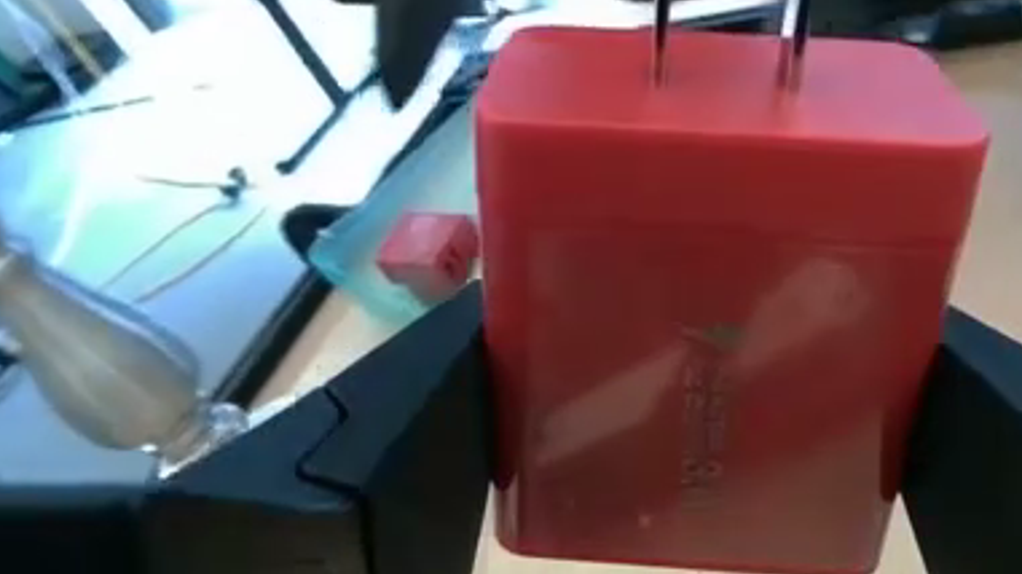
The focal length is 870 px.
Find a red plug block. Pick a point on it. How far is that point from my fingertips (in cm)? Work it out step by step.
Where the fingertips would meet: pixel (684, 321), depth ≈ 11.0 cm
Red plug block: pixel (717, 323), depth ≈ 8.2 cm
Forward = object depth - fingertip depth = 8.2 - 11.0 = -2.8 cm
Right of the fingertips ≈ 0.1 cm
Down from the fingertips ≈ -0.5 cm
Distance = sqrt(forward^2 + right^2 + down^2) = sqrt((-2.8)^2 + 0.1^2 + (-0.5)^2) = 2.8 cm
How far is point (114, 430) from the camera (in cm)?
40.3
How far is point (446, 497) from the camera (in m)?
0.079
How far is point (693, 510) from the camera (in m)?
0.093
